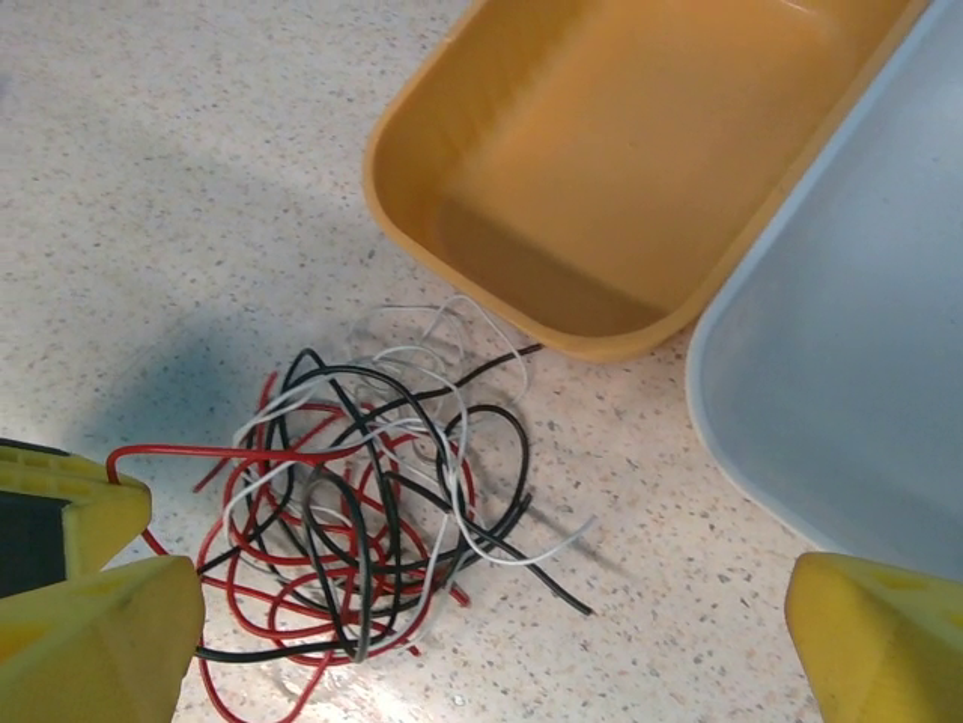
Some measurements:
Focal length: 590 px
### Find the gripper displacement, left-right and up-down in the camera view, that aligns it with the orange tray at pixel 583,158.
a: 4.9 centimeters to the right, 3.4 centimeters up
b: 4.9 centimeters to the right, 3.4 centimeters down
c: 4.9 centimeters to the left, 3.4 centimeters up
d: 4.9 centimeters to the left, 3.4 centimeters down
a

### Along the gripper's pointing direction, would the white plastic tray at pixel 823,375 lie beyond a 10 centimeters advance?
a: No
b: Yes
b

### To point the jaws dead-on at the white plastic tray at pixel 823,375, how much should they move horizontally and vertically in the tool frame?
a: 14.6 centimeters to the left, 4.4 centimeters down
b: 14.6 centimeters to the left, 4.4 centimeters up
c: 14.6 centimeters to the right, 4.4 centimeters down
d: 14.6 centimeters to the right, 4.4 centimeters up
c

